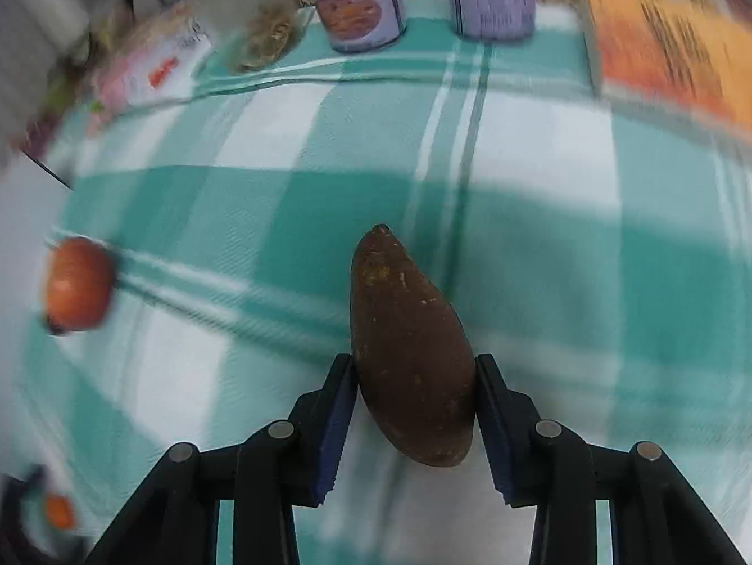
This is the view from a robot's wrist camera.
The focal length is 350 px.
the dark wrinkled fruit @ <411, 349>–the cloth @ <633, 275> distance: 10.4 cm
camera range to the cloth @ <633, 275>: 13.2 cm
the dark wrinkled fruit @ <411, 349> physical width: 3.7 cm
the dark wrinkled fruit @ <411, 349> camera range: 10.5 cm
